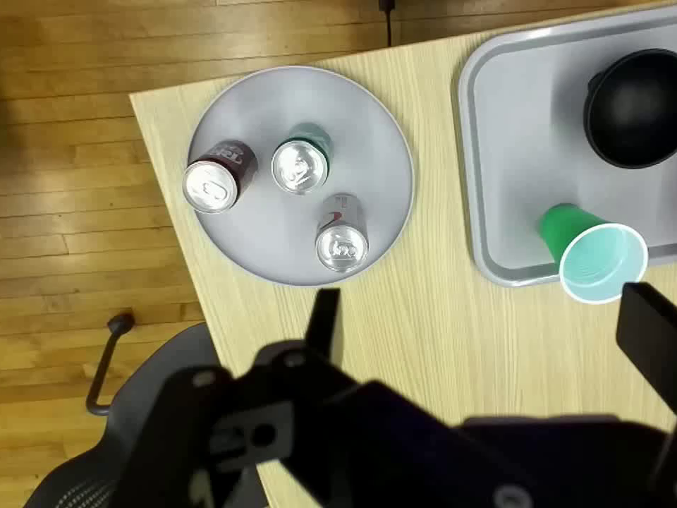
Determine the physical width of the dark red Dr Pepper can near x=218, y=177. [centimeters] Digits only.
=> 5.2
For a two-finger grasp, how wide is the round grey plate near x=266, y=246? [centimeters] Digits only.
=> 26.2
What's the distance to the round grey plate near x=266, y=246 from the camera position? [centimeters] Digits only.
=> 64.0
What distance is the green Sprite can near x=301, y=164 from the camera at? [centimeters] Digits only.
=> 49.8
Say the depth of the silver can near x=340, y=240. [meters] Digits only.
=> 0.530
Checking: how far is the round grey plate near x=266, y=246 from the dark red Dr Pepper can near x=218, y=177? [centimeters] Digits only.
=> 15.6
